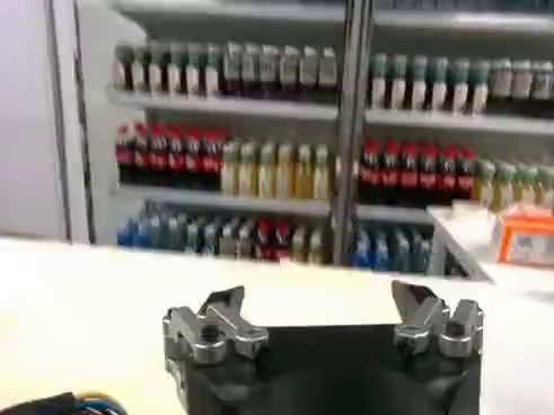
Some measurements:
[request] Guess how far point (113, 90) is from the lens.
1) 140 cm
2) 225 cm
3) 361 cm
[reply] 1
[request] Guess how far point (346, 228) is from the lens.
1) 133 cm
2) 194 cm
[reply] 1
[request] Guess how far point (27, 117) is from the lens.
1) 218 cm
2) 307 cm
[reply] 1
